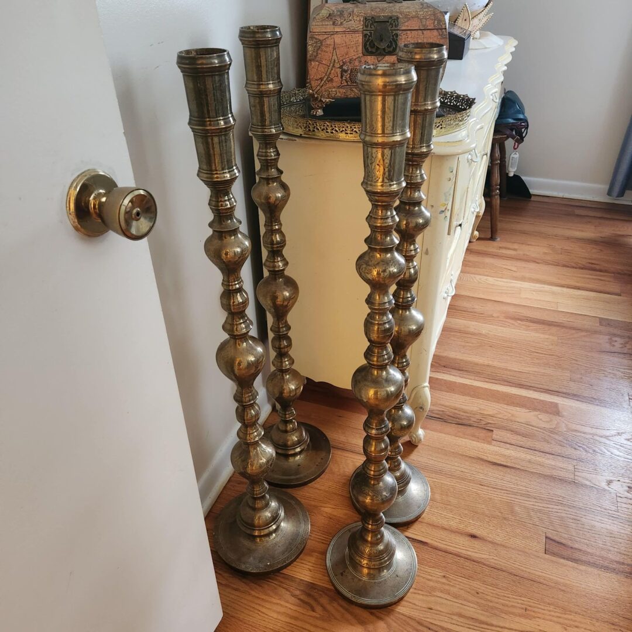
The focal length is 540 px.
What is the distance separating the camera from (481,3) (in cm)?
189

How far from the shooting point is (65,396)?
0.52m

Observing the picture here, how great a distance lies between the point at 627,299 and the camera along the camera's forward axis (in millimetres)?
2008

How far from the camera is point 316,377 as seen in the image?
147 cm

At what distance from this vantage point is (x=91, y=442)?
1.87 feet

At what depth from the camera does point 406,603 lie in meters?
1.05

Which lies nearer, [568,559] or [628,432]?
[568,559]

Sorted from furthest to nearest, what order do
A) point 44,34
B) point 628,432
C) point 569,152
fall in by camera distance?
point 569,152 > point 628,432 > point 44,34

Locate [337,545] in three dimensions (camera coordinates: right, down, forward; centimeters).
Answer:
(5, 48, 113)

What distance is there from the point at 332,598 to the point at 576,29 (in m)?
2.66

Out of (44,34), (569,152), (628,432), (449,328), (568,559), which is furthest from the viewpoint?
(569,152)

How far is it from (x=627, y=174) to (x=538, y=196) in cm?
42

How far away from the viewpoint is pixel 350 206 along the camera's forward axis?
1.17m

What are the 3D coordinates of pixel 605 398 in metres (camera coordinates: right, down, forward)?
(0.84, 0.24, 1.55)

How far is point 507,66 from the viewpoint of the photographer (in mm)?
2641

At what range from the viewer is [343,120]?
1.10m

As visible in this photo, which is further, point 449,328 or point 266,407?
point 449,328

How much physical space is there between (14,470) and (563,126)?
2916mm

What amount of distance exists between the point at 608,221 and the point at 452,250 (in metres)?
1.59

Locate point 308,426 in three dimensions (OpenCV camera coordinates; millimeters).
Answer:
(-20, 298, 1447)

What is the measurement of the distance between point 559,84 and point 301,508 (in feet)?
8.03

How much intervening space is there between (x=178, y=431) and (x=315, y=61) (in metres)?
0.77
